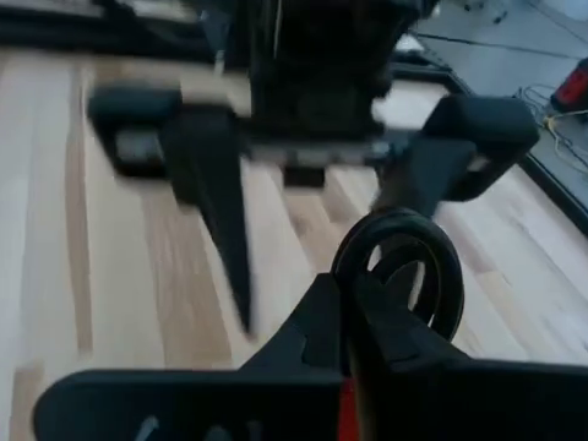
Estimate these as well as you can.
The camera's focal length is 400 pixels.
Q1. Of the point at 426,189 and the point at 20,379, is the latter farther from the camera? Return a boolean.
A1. true

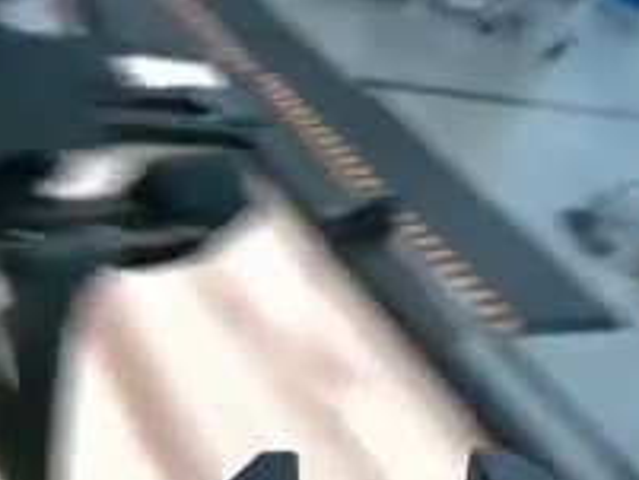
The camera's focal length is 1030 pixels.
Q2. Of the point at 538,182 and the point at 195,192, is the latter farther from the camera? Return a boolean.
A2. false

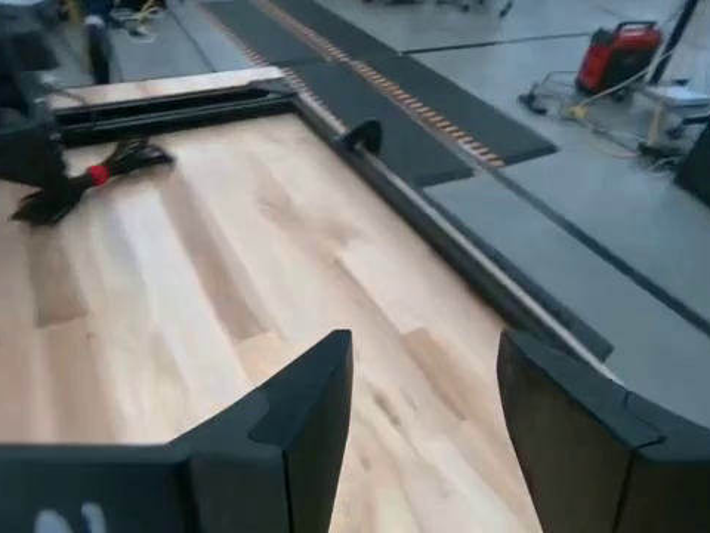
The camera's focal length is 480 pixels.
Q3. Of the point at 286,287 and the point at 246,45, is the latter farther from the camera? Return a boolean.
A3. true

